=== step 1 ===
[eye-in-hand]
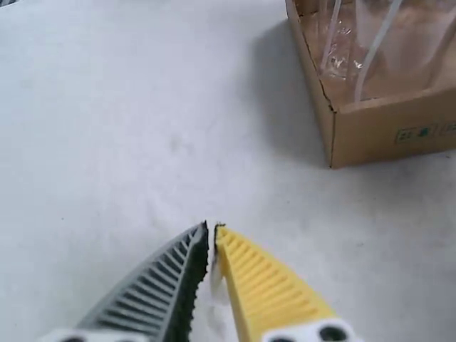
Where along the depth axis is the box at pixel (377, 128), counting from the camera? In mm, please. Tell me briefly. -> Roughly 157 mm from the viewpoint.
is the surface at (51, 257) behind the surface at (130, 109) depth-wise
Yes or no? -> No.
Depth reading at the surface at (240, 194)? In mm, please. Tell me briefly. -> 194 mm, roughly.
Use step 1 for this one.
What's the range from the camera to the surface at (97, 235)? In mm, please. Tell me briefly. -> 204 mm, roughly.
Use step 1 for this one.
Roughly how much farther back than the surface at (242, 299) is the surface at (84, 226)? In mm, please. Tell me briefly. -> The surface at (84, 226) is farther by 116 mm.
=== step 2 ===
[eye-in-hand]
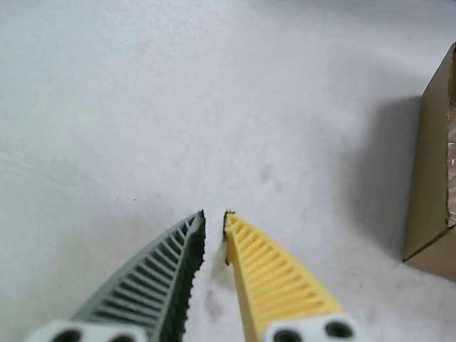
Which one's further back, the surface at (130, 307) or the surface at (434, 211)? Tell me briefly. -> Probably the surface at (434, 211).
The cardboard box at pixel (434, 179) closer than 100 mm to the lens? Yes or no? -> No.
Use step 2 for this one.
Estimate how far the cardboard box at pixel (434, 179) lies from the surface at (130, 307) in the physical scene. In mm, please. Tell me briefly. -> Around 175 mm.
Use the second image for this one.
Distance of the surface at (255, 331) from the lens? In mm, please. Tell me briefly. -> Approximately 82 mm.
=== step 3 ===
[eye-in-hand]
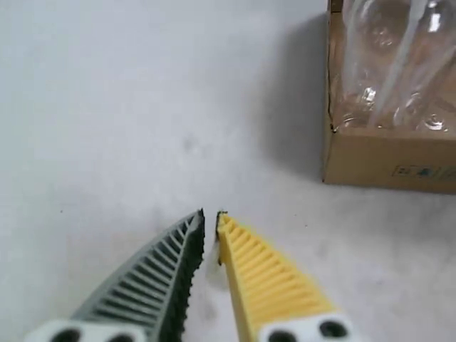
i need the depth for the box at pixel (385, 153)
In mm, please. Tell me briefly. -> 145 mm.
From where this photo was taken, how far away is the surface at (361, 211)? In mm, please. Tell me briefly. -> That's 173 mm.
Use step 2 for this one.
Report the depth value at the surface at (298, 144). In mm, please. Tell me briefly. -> About 237 mm from the camera.
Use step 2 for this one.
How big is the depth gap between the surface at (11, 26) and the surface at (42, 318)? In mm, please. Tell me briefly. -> 167 mm farther.
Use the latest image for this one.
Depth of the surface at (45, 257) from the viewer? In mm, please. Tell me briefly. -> 197 mm from the camera.
